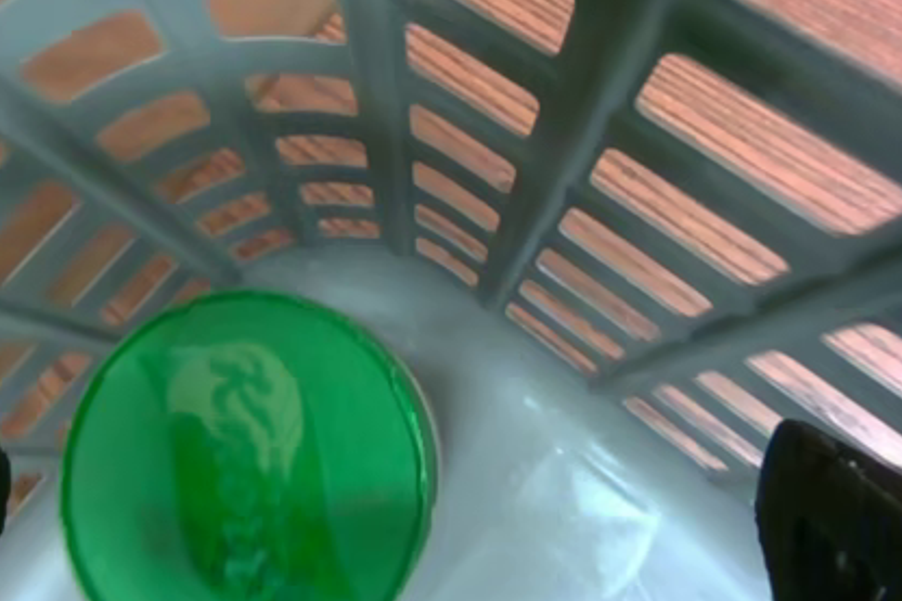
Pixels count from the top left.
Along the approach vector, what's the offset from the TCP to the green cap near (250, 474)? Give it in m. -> 0.022 m
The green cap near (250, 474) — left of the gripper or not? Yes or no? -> yes
